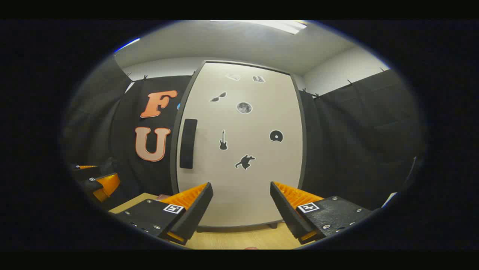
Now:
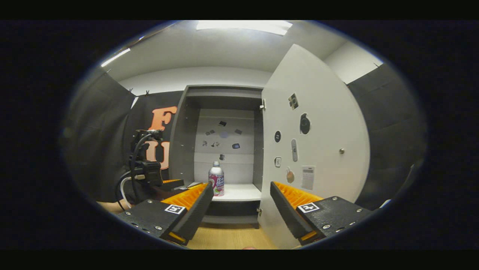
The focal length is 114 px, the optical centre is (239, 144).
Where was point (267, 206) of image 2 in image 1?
hidden
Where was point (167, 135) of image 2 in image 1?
[164, 121]
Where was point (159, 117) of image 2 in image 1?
[155, 102]
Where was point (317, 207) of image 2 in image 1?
on the gripper
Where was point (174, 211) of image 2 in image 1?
on the gripper
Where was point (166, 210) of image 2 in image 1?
on the gripper
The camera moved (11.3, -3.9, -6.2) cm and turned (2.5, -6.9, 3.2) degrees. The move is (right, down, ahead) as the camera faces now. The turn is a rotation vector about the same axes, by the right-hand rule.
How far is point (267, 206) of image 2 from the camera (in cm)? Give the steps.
Same point in image 1: hidden, so can't triangulate
Depth ≈ 37.1 cm
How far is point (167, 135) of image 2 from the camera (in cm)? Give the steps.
Same point in image 1: (164, 121)
Lens distortion: too large to triangulate
Depth ≈ 76.3 cm
